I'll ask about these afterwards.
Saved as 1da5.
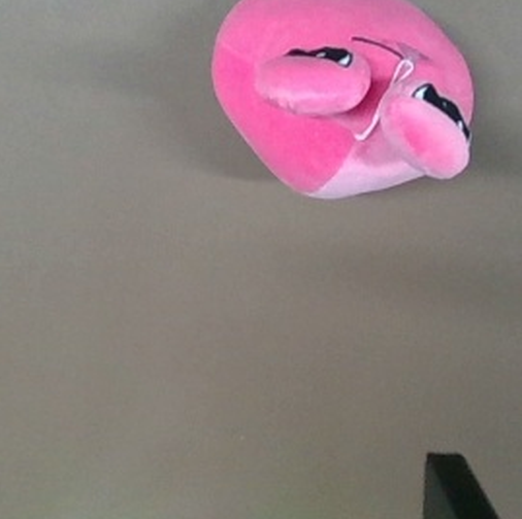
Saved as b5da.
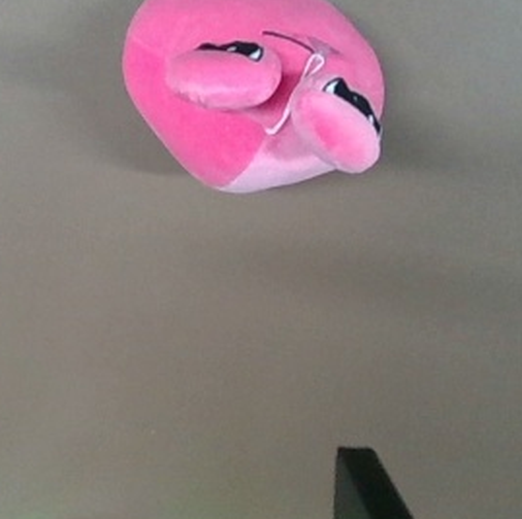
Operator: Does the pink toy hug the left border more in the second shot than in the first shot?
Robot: yes
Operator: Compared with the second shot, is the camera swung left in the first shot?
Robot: yes
